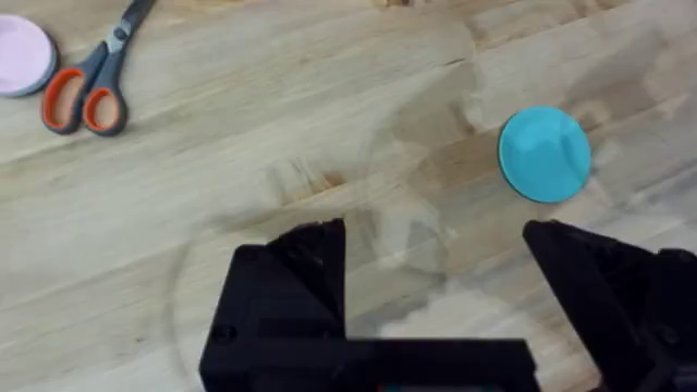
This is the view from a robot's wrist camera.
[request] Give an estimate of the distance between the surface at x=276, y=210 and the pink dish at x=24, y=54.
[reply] roughly 292 mm
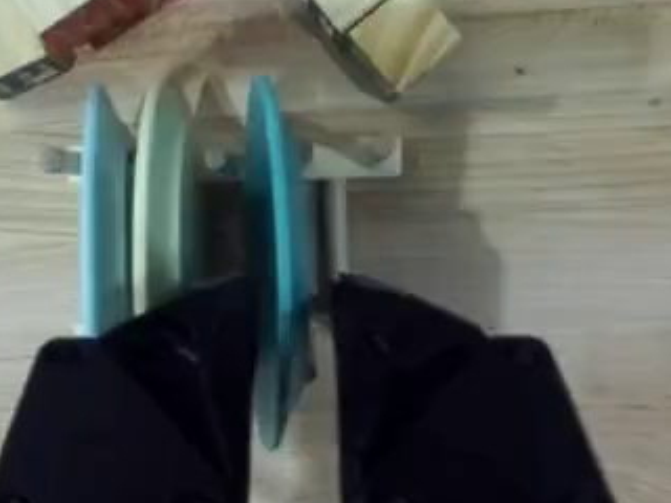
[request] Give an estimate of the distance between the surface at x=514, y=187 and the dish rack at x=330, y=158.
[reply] roughly 75 mm
